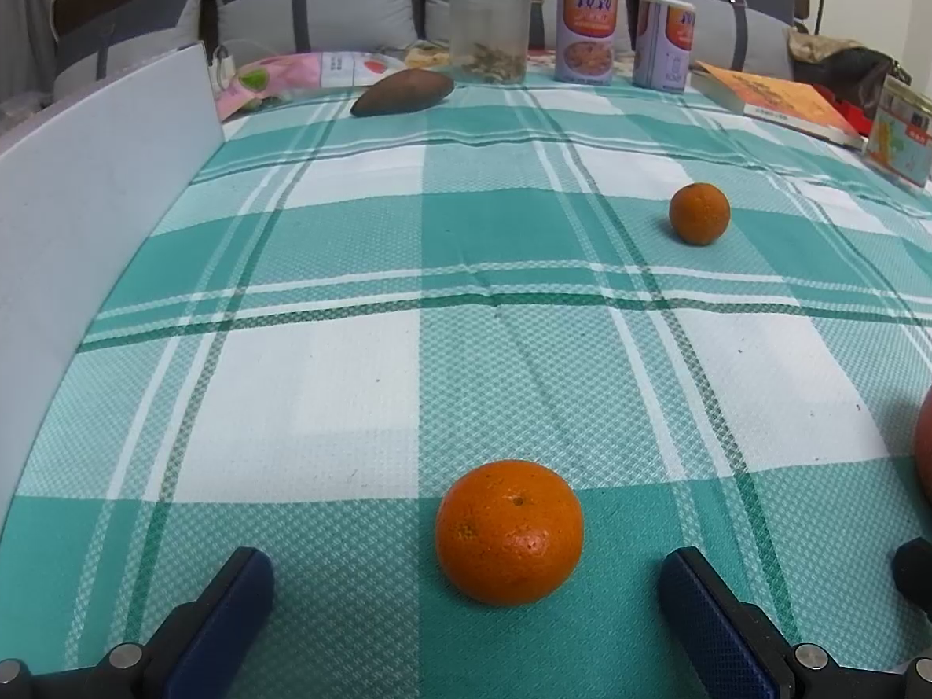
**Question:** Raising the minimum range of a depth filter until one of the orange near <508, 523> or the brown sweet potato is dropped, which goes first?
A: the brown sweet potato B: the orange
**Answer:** B

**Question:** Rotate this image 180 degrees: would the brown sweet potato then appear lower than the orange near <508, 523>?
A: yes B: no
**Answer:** A

